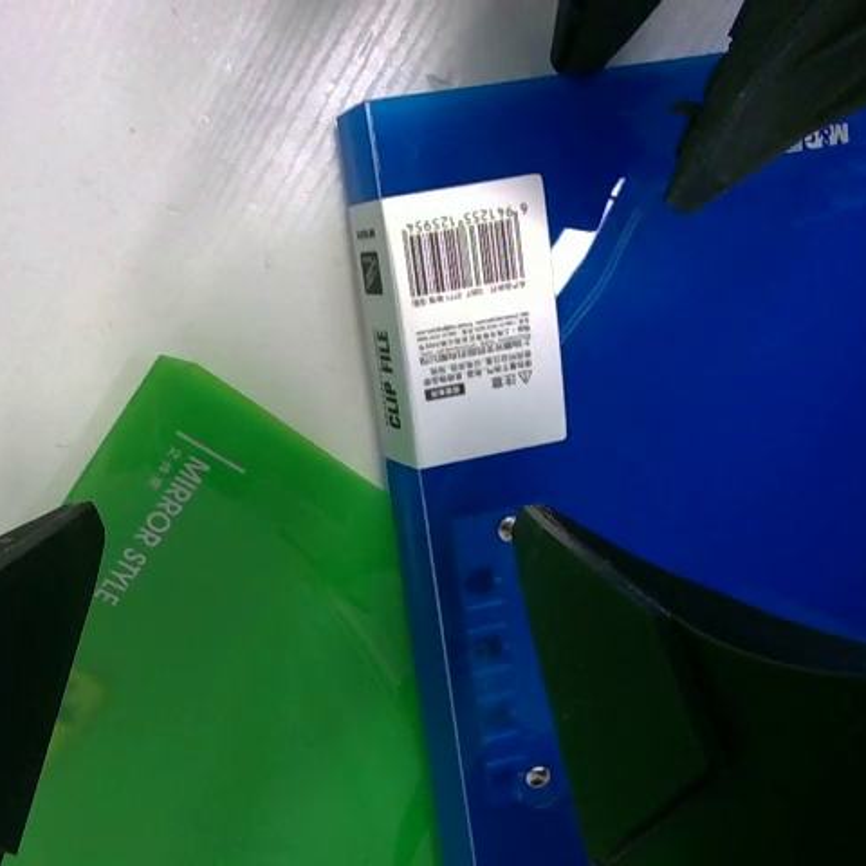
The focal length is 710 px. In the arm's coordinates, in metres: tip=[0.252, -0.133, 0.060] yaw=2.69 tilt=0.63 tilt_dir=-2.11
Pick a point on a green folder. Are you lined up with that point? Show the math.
Green folder: pixel (239, 729)
Where the gripper would land, going straight down: (302, 453)
Gap right in the picture ≈ -0.022 m
Gap up in the picture ≈ -0.092 m
Picture right, in the arm's axes = (cos(yaw), sin(yaw)) = (cos(2.69), sin(2.69)) = (-0.900, 0.436)
Picture up, in the arm's axes = (-sin(yaw), cos(yaw)) = (-0.436, -0.900)
Move = gap right × picture right + gap up × picture up = -0.022 × (-0.900, 0.436) + (-0.092) × (-0.436, -0.900) = (0.060, 0.073) m
Goal = tip + move = (0.252, -0.133) + (0.060, 0.073) = (0.312, -0.060) m
Distance to move = √(0.060² + 0.073²) = 0.094 m
Lined up (within 0.02 m)? 0.094 ≥ 0.02, so no
